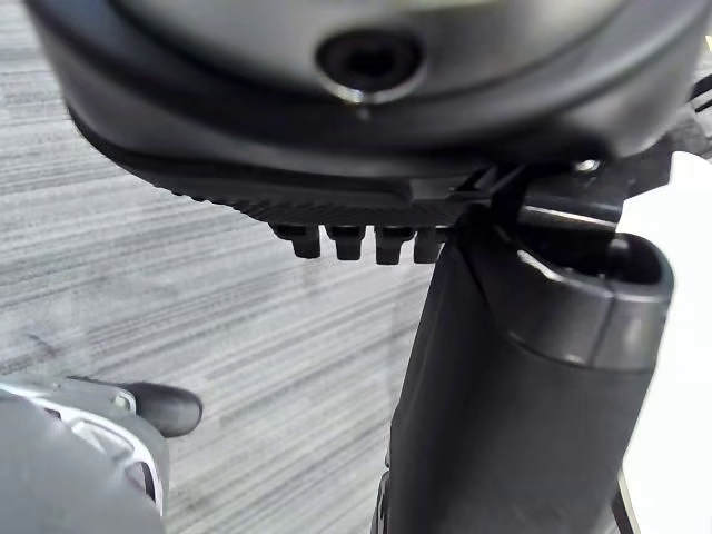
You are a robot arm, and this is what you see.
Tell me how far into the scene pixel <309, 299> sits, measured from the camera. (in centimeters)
Around 62.2 cm.
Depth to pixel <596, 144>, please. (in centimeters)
It's 5.1 cm away.
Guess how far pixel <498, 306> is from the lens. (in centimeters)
Depth: 5.0 cm.
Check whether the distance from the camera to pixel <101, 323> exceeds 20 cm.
Yes
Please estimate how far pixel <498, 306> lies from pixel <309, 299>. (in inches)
I get 23.1 in.
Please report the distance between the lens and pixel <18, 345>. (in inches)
Its depth is about 17.8 in.
